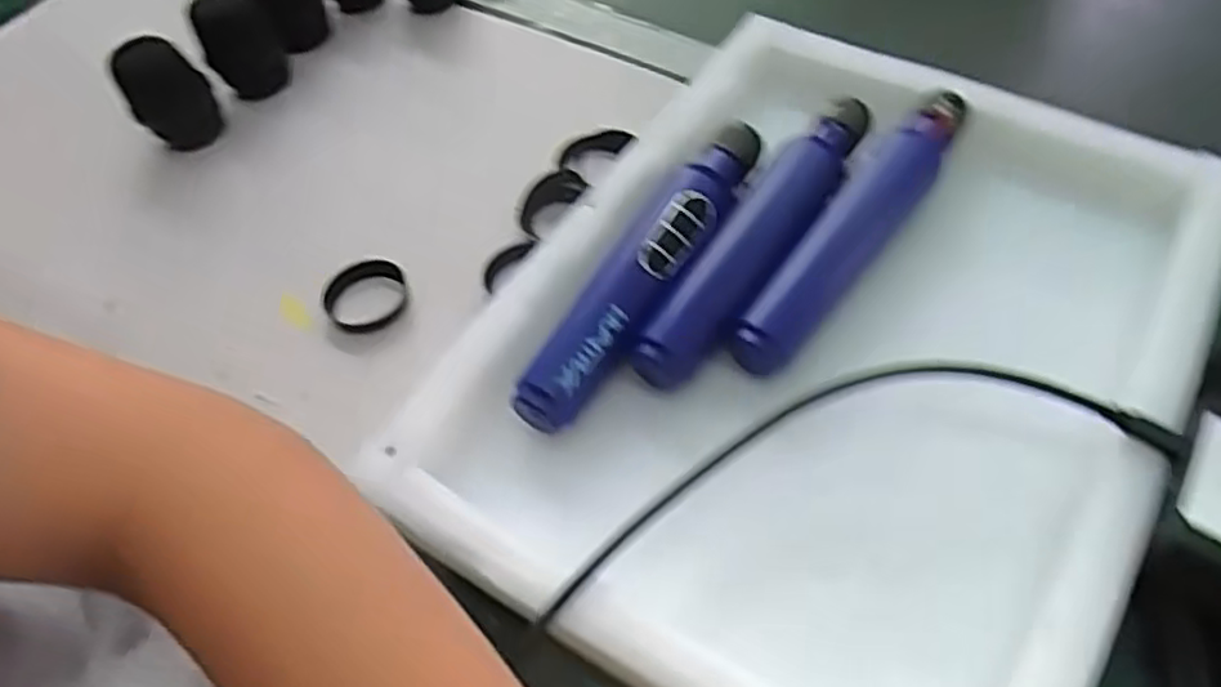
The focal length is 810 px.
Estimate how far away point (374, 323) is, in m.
0.428
